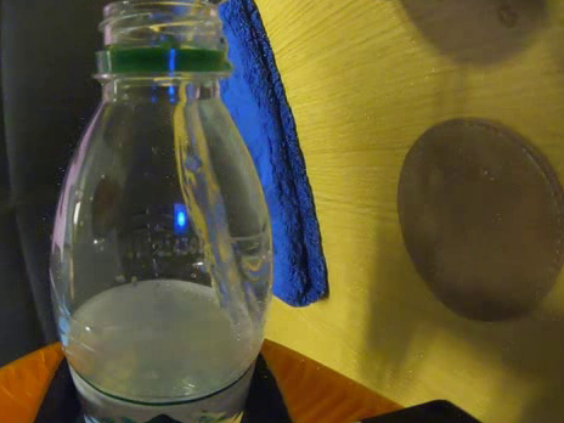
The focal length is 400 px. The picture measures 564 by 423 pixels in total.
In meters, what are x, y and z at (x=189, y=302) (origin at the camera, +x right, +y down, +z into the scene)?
(-0.021, 0.025, 0.089)

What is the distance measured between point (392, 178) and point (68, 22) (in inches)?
14.85

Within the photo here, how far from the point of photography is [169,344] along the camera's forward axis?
9.0 cm

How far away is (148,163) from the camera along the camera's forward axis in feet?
0.266

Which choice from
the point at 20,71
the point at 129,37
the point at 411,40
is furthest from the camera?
the point at 20,71

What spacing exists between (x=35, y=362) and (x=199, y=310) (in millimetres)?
69

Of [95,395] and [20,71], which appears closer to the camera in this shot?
[95,395]

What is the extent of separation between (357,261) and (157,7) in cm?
20.7

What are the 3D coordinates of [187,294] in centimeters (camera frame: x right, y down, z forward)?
(-2.1, 2.3, 8.8)

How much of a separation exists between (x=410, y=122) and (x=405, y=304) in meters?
0.111

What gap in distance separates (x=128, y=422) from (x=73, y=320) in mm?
43

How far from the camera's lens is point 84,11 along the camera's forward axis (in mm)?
338

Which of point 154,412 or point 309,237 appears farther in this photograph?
point 309,237

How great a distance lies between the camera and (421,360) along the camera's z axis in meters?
0.204

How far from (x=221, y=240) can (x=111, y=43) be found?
60mm

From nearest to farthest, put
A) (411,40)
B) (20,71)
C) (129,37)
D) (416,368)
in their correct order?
(129,37), (411,40), (416,368), (20,71)

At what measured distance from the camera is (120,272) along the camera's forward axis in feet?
0.272

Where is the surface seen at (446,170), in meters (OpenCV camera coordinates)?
(0.075, -0.017, 0.162)

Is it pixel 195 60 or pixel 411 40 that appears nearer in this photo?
pixel 195 60

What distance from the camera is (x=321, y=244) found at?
278mm

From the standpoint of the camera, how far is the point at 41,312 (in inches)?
12.98

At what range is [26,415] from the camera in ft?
0.255

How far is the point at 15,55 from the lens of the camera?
0.989 feet
